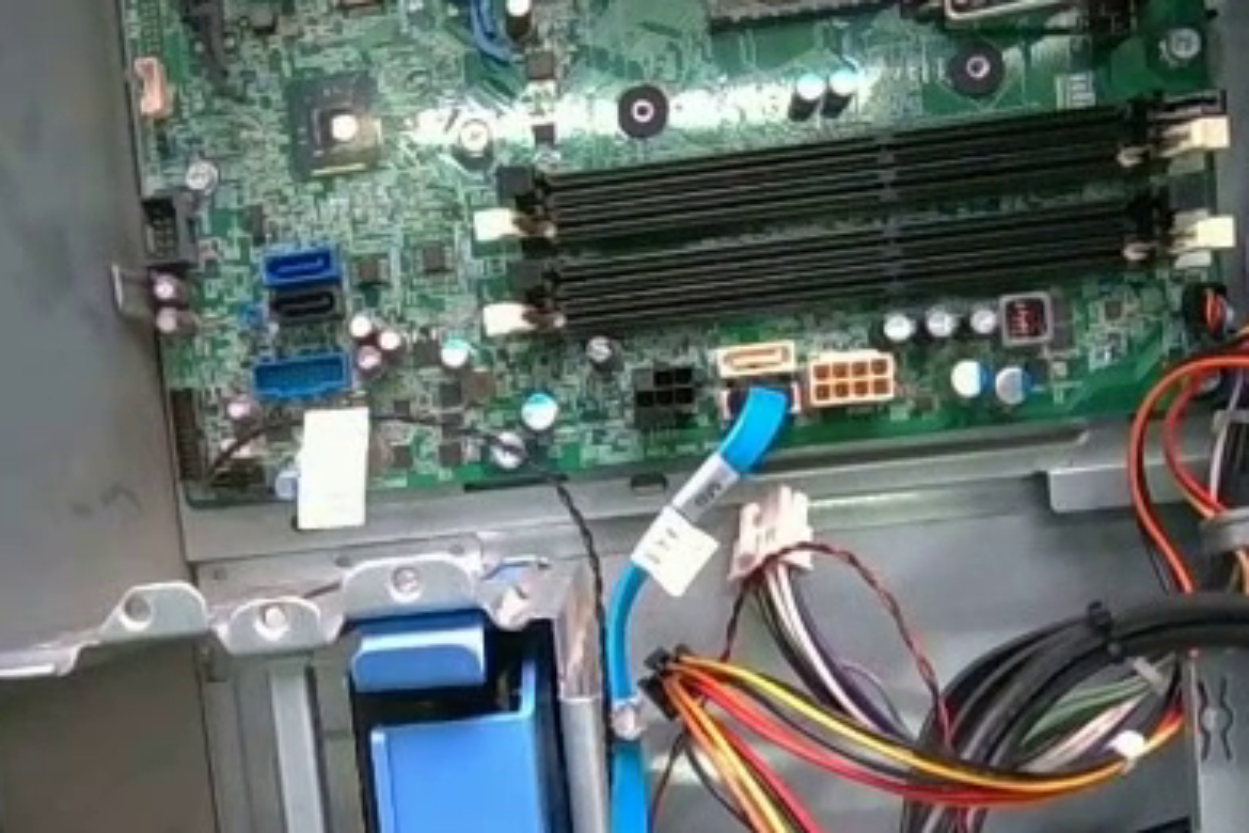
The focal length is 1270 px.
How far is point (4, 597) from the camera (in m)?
0.229
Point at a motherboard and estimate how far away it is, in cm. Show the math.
Location: (565, 129)
Endpoints: (139, 158), (1213, 100)
Apparent size = sqrt((1213 - 139)**2 + (158 - 100)**2) = 1076 px
True size ~ 24.4 cm
Distance = focal length * true size / apparent size = 1270 * 24.4 / 1076 = 28.8 cm
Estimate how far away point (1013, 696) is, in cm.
26.2
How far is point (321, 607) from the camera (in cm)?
16.7
